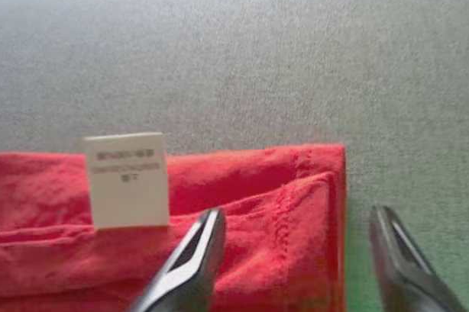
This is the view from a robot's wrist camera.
Is the white care label at (124, 156) small enough across to fit a 1 cm opening? Return JSON.
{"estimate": false}
